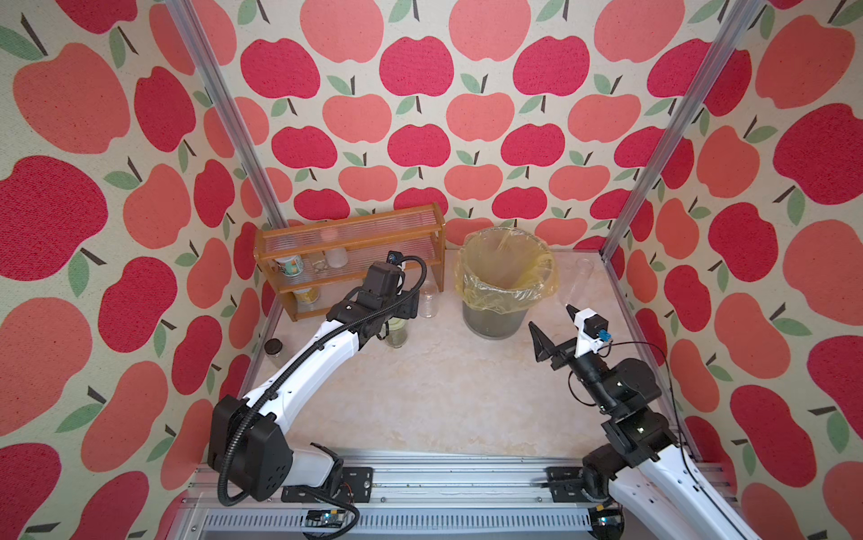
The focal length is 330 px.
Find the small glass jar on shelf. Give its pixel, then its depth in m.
(321, 268), 0.964 m
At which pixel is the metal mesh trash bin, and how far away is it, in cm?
(482, 322), 97.3 cm
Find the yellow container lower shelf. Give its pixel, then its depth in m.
(309, 295), 1.034 m
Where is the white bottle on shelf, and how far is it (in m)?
(336, 257), 0.971 m
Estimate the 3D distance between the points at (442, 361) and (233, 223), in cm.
69.9
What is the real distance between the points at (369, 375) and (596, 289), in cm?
79.7
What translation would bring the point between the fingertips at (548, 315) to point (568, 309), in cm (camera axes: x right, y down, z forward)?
4.5, -1.2, 0.8
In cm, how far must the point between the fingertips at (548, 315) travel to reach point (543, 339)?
8.2
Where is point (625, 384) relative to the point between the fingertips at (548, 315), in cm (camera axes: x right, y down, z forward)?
5.5, 8.8, -18.4
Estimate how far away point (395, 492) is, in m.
0.75
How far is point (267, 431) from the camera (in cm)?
40.3
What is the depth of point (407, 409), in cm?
86.8
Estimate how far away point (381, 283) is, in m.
0.60
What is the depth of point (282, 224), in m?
1.15
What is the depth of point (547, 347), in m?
0.61
